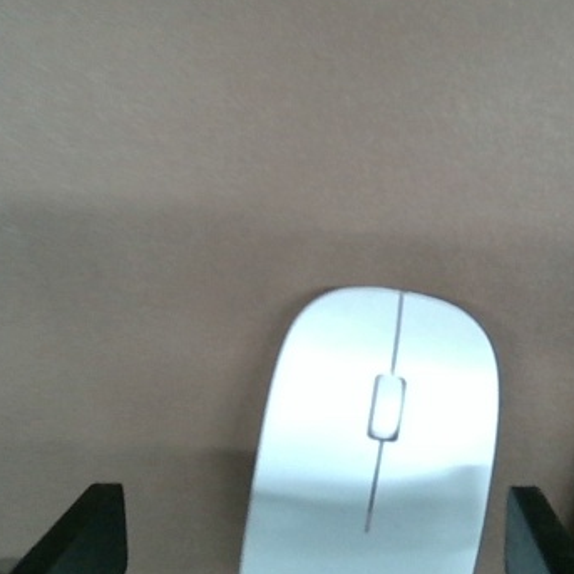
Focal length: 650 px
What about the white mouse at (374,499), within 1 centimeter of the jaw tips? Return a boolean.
False

